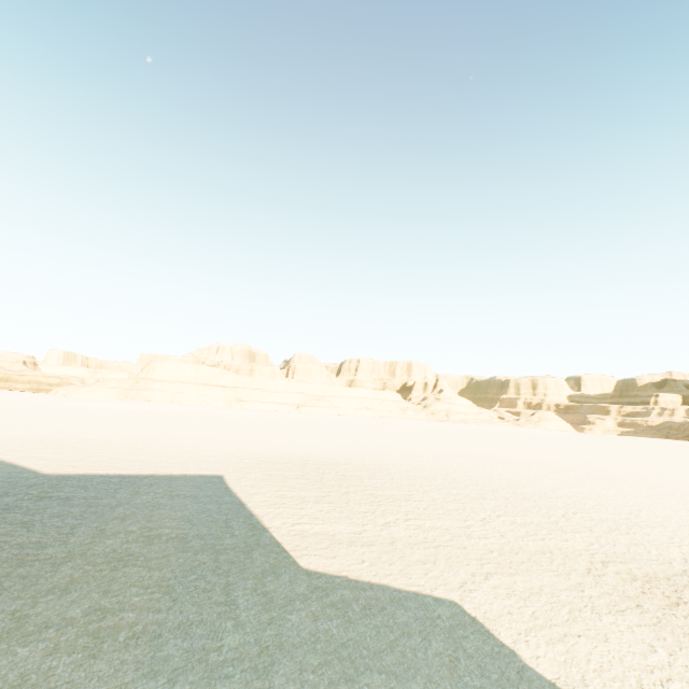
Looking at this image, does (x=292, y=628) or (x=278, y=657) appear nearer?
(x=278, y=657)

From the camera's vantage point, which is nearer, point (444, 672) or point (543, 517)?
point (444, 672)

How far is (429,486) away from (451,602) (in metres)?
10.2

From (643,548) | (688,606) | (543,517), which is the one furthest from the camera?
(543,517)

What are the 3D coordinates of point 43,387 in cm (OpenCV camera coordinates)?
(-6600, 933, 7556)

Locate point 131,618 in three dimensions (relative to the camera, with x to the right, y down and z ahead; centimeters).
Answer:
(-340, 438, 550)

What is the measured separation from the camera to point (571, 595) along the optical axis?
23.7 ft

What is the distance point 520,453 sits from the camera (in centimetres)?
3319

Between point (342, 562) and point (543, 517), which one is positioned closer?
point (342, 562)

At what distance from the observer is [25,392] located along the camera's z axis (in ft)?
223

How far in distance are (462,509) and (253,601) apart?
9.18 meters

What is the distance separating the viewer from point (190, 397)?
74.8 m

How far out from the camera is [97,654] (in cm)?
473

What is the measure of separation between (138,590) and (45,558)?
2629 mm

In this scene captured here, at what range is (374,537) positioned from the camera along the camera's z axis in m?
9.58

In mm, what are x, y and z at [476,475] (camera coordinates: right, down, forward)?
(7722, 7659, 20172)

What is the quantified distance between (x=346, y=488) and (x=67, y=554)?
385 inches

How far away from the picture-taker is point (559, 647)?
5.56 m

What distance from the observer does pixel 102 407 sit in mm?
53219

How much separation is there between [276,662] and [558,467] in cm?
2725

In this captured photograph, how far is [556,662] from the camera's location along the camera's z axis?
5.21m

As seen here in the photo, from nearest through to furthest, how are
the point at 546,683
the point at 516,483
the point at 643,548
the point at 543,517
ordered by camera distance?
1. the point at 546,683
2. the point at 643,548
3. the point at 543,517
4. the point at 516,483

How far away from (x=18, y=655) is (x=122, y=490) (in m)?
8.48
